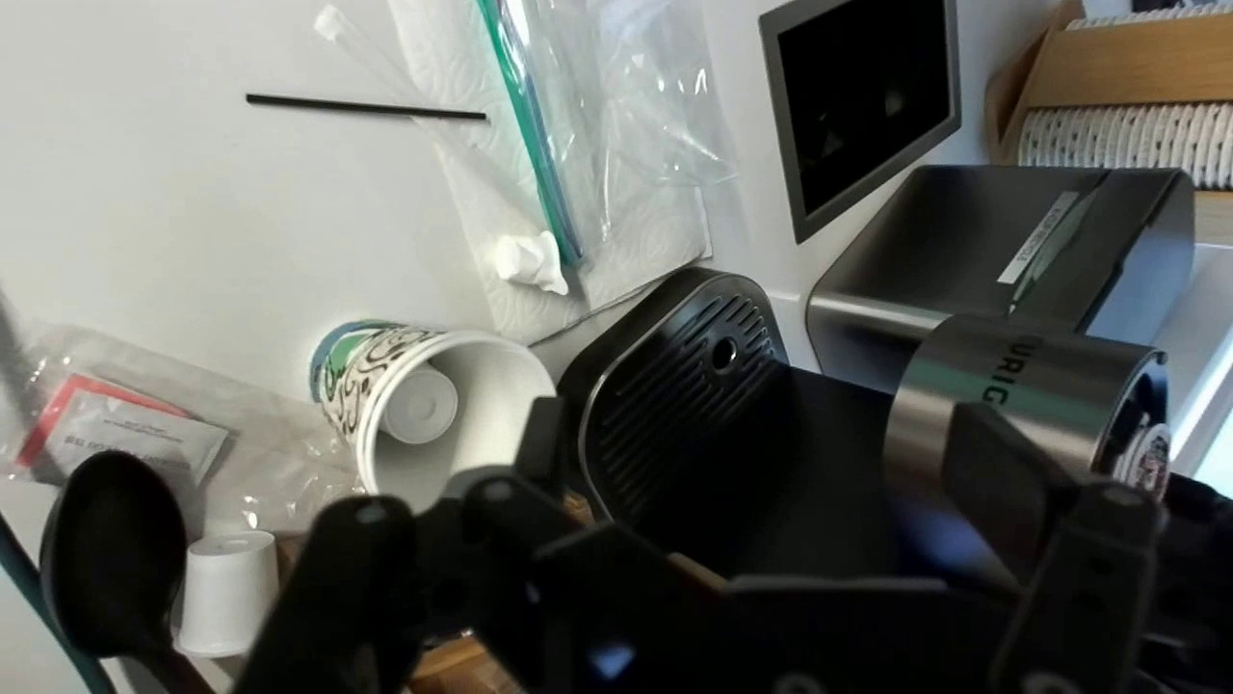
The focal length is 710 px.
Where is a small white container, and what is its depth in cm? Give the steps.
Pixel: (524, 261)
Opposite edges: (494, 269), (560, 262)
Span in pixels = √((560 - 494)² + (269 - 262)²) = 66 px
Physical span ≈ 4.1 cm
Distance = focal length × physical span / span in pixels = 710 × 4.1 / 66 = 44.1 cm
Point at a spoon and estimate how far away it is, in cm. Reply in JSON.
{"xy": [111, 558], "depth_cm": 29.9}
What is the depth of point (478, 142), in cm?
39.4
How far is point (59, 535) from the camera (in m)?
0.28
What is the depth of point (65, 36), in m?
0.27
